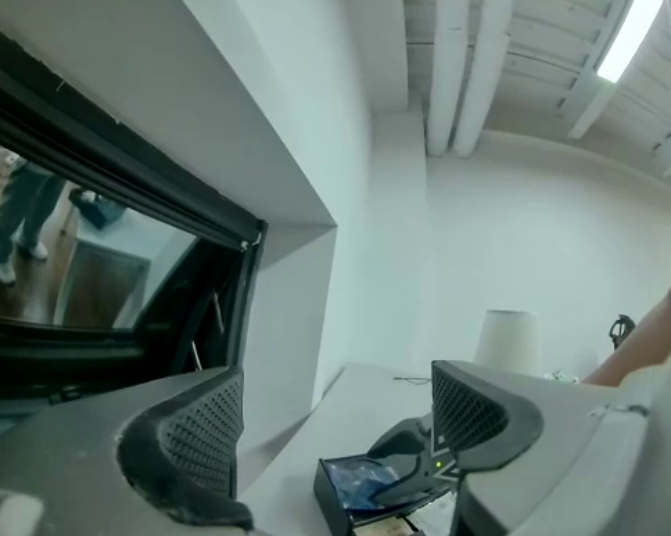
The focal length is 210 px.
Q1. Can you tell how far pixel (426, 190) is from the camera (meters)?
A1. Approx. 1.260 m

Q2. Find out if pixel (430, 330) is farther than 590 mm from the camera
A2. Yes

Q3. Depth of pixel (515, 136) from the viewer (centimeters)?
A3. Approx. 113.5 cm

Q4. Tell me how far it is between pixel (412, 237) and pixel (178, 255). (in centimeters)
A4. Approx. 120.8 cm

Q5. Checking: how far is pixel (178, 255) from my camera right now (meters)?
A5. Approx. 0.759 m

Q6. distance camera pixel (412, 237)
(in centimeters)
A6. Approx. 118.9 cm

